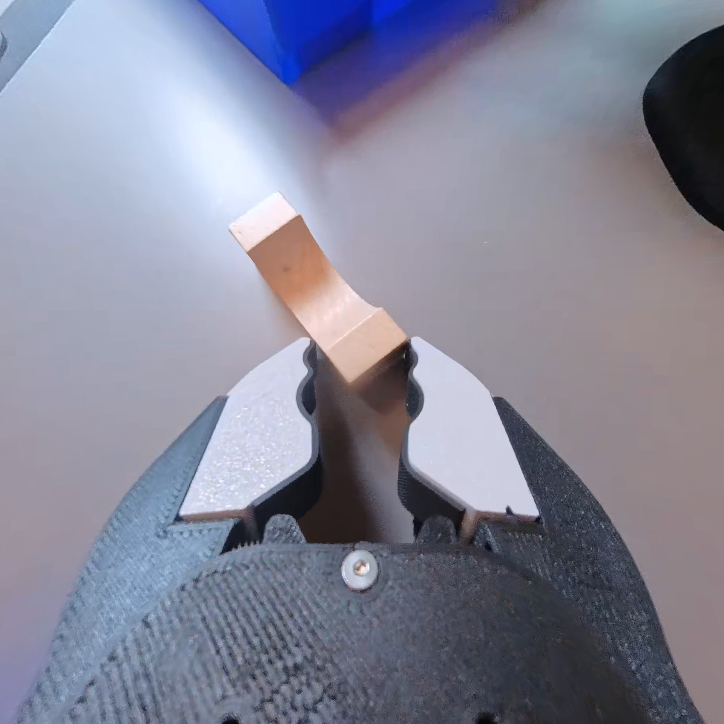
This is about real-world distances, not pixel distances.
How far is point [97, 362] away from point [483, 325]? approx. 19.5 cm
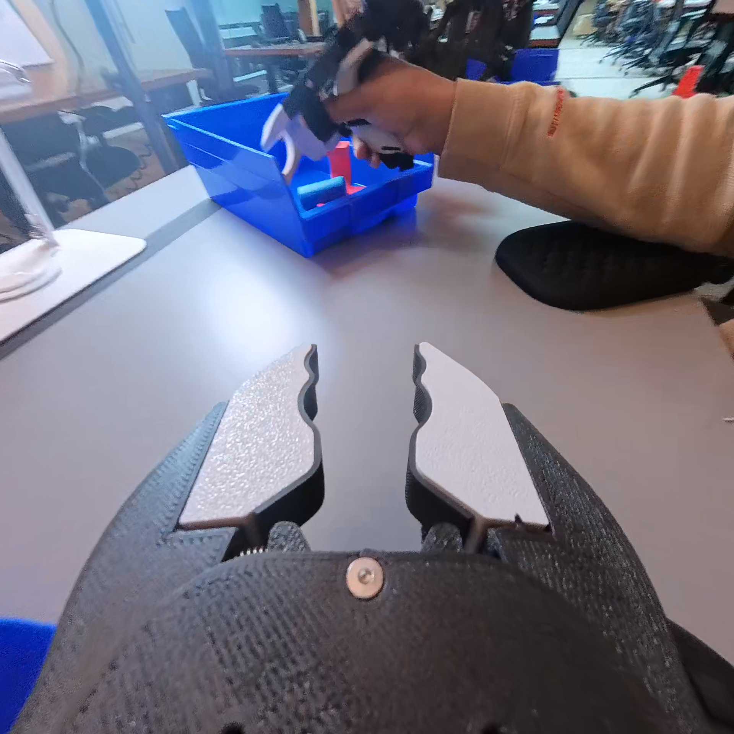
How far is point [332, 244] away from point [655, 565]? approx. 37.0 cm
